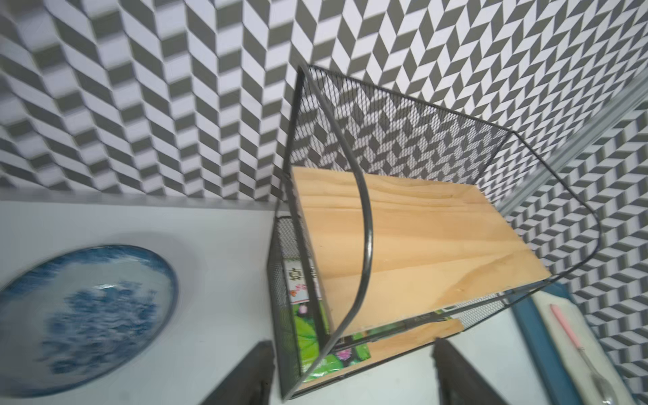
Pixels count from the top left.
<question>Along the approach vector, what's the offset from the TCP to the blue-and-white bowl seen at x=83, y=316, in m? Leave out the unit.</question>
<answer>0.085</answer>
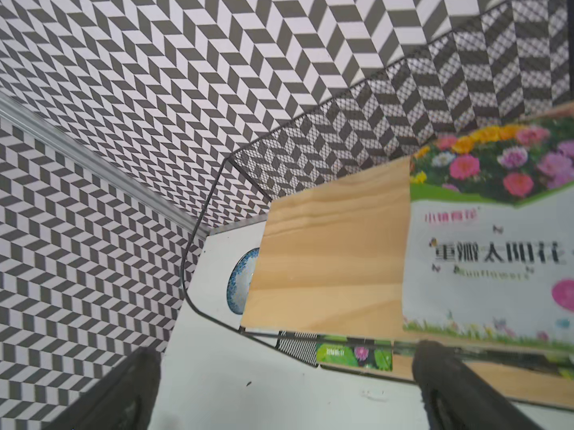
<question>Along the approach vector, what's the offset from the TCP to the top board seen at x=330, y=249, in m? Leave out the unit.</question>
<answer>0.131</answer>
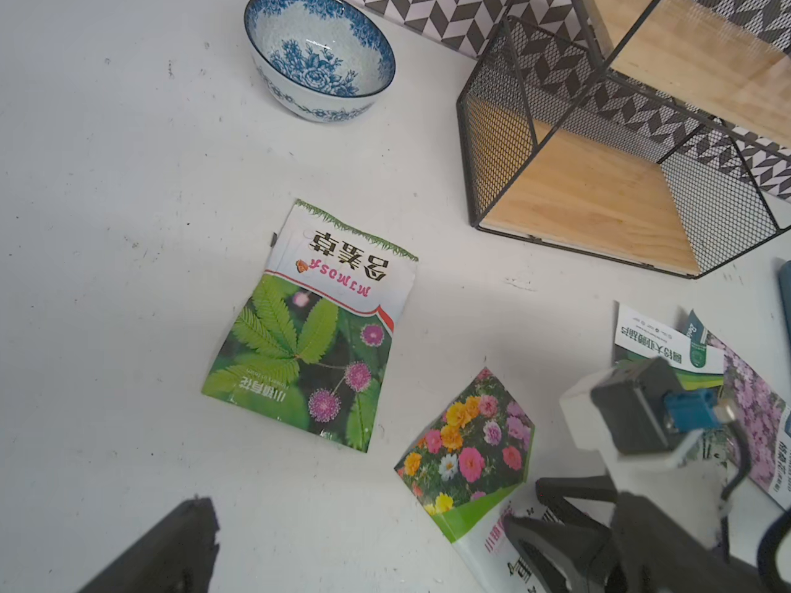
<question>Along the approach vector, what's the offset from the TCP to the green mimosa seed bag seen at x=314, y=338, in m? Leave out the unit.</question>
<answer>0.166</answer>
